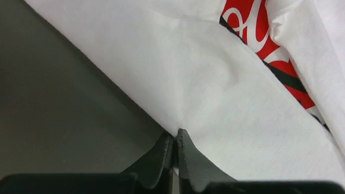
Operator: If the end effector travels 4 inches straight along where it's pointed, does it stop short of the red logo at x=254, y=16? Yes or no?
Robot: No.
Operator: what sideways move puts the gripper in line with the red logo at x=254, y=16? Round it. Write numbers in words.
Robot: Right by two inches.
